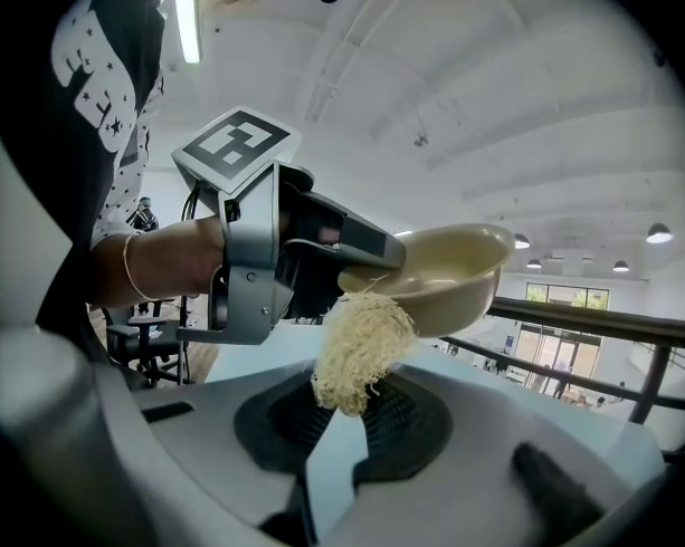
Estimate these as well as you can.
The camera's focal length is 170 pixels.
Of the bowl near (445,272) and the point at (361,122), which has the smaller depth?
The bowl near (445,272).
How far is the point at (409,192) from where the picture was taken? Round it.
Approximately 124 inches.
is the point at (263,180) nearer to camera compared to the point at (278,274)
Yes.
What is the direct line distance between the point at (456,370) and the bowl near (445,272)? Round it.
Approximately 22 inches.
i need the depth for the point at (456,370)
Round it.
Approximately 19 inches.
